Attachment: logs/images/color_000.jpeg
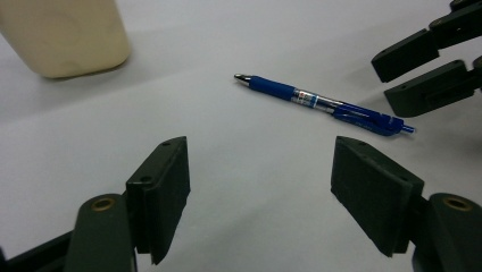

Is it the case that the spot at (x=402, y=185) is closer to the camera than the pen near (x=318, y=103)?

yes

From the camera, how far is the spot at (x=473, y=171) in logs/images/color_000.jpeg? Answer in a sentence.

Relative to the camera, the spot at (x=473, y=171) in logs/images/color_000.jpeg sits at a depth of 17.6 cm.

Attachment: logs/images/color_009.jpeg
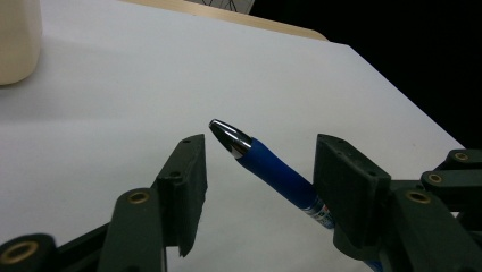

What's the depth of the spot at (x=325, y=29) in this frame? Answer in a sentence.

In this image, the depth of the spot at (x=325, y=29) is roughly 121.4 cm.

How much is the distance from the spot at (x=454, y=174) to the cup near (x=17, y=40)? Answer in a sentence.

The segment joining the spot at (x=454, y=174) and the cup near (x=17, y=40) has a length of 24.6 cm.

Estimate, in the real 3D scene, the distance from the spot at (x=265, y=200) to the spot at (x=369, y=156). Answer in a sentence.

The 3D distance between the spot at (x=265, y=200) and the spot at (x=369, y=156) comes to 17.9 cm.

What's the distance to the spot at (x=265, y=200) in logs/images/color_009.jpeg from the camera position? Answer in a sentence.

The camera is separated from the spot at (x=265, y=200) in logs/images/color_009.jpeg by 19.1 cm.

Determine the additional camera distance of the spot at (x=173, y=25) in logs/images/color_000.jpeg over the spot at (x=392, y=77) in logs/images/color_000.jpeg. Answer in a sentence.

The depth of the spot at (x=173, y=25) in logs/images/color_000.jpeg exceeds that of the spot at (x=392, y=77) in logs/images/color_000.jpeg by 9.7 cm.

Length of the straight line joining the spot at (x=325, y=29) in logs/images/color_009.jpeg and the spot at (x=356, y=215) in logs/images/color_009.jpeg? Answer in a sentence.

distance from the spot at (x=325, y=29) in logs/images/color_009.jpeg to the spot at (x=356, y=215) in logs/images/color_009.jpeg is roughly 132.2 cm

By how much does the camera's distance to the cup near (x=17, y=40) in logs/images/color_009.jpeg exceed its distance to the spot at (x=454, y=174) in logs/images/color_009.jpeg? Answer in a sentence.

Seen from the camera, the cup near (x=17, y=40) in logs/images/color_009.jpeg lies further off than the spot at (x=454, y=174) in logs/images/color_009.jpeg by about 2.9 cm.

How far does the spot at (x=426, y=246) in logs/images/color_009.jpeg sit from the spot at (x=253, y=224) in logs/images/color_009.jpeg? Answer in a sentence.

The segment joining the spot at (x=253, y=224) in logs/images/color_009.jpeg and the spot at (x=426, y=246) in logs/images/color_009.jpeg has a length of 13.2 cm.

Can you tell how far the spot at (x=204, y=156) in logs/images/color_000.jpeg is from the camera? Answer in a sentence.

The distance between the camera and the spot at (x=204, y=156) in logs/images/color_000.jpeg comes out to 17.5 cm.

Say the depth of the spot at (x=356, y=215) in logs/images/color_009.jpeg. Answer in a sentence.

The range from the camera to the spot at (x=356, y=215) in logs/images/color_009.jpeg is 7.5 cm.

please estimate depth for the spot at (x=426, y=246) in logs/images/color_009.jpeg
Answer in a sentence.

The z-distance from the camera to the spot at (x=426, y=246) in logs/images/color_009.jpeg is 5.1 cm.

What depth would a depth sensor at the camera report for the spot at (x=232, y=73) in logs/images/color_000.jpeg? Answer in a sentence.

The distance between the lens and the spot at (x=232, y=73) in logs/images/color_000.jpeg is 24.0 cm.

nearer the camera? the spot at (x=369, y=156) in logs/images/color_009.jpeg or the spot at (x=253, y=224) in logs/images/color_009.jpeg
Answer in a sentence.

When the spot at (x=369, y=156) in logs/images/color_009.jpeg and the spot at (x=253, y=224) in logs/images/color_009.jpeg are compared by distance to the camera, the closer is the spot at (x=253, y=224) in logs/images/color_009.jpeg.

